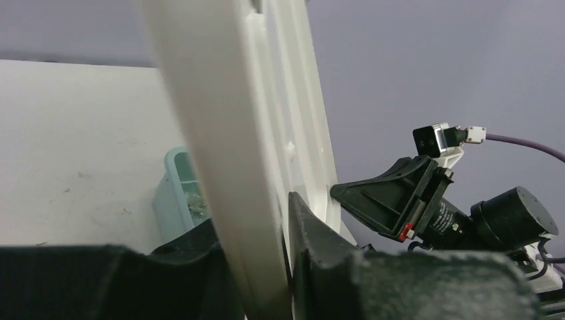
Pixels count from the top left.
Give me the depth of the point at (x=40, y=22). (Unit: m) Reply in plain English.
The point at (x=40, y=22) lies at roughly 0.501 m from the camera.
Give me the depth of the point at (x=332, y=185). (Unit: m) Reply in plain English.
The point at (x=332, y=185) lies at roughly 0.325 m from the camera.
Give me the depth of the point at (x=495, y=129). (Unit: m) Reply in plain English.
The point at (x=495, y=129) lies at roughly 0.681 m from the camera.
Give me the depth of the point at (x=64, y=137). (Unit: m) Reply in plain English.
The point at (x=64, y=137) lies at roughly 0.515 m from the camera.
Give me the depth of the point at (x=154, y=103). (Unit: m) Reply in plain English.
The point at (x=154, y=103) lies at roughly 0.690 m from the camera.
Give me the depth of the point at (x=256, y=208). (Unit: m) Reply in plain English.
The point at (x=256, y=208) lies at roughly 0.066 m from the camera.
